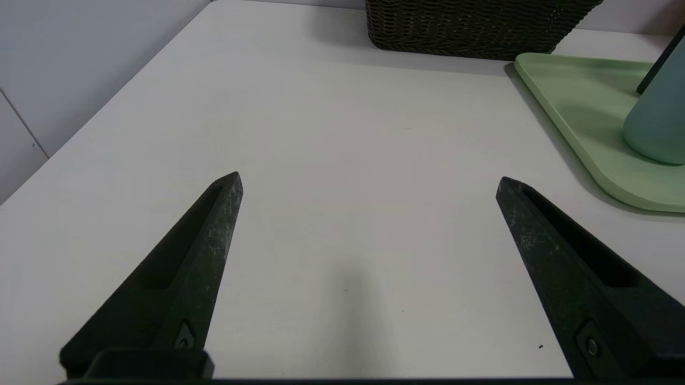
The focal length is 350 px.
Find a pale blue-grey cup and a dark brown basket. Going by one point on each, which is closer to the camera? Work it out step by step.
Pale blue-grey cup: pixel (660, 117), depth ≈ 28.3 cm
Dark brown basket: pixel (476, 27), depth ≈ 40.4 cm
Depths: 28.3 < 40.4
Answer: pale blue-grey cup
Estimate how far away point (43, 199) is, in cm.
23.1
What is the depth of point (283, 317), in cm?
18.2
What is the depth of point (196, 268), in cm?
8.1
